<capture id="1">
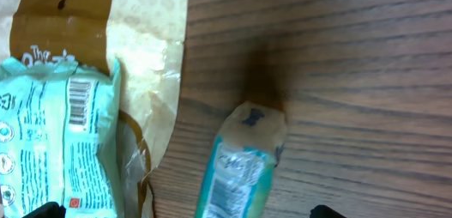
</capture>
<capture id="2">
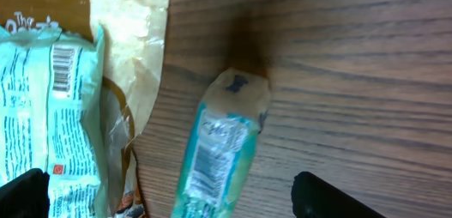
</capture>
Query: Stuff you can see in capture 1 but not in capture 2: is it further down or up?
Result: up
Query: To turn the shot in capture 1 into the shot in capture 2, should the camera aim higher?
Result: no
